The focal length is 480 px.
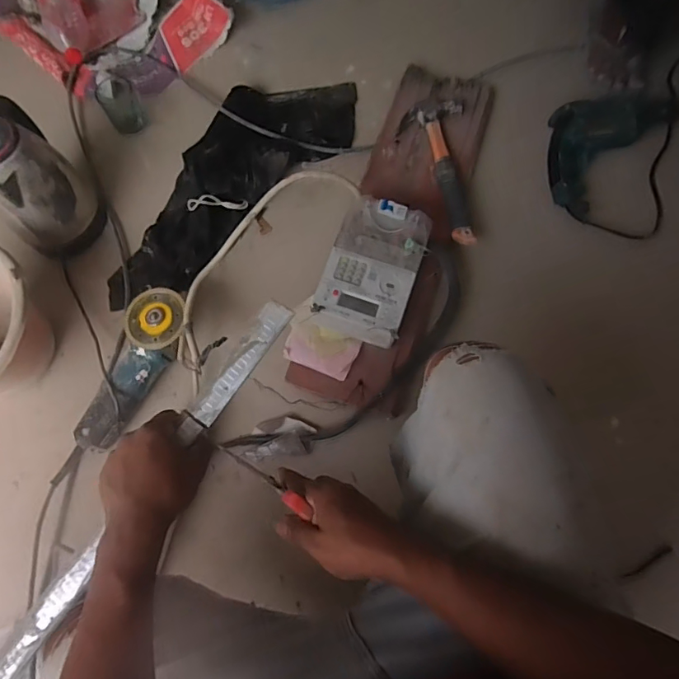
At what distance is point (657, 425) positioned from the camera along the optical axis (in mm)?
790

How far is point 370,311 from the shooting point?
70.4 cm

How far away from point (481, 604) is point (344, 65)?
1003mm

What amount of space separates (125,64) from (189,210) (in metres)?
0.395

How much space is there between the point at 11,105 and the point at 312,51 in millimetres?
589

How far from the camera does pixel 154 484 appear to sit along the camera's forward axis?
408mm

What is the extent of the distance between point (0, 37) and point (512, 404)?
48.89 inches

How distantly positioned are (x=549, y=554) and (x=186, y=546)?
0.524 metres

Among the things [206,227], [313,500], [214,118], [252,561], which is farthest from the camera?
[214,118]

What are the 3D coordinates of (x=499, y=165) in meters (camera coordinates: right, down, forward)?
(0.294, -0.321, 0.897)

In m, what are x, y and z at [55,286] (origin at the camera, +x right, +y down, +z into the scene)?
(-0.507, -0.095, 0.846)

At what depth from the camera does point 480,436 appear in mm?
434

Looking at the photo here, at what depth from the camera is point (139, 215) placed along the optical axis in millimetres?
944

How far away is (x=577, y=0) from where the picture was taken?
3.128 ft

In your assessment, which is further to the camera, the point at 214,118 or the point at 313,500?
the point at 214,118

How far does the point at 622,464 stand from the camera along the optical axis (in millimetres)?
770

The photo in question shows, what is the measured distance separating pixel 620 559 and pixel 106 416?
79.4 cm

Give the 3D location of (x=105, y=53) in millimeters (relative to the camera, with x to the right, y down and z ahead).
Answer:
(-500, -611, 1003)

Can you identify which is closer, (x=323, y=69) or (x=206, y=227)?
(x=206, y=227)

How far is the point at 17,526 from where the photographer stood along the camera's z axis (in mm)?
732

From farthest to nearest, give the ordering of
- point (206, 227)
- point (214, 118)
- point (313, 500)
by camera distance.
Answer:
point (214, 118) → point (206, 227) → point (313, 500)

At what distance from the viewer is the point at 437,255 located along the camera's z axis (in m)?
0.821

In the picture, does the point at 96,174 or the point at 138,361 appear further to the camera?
the point at 96,174
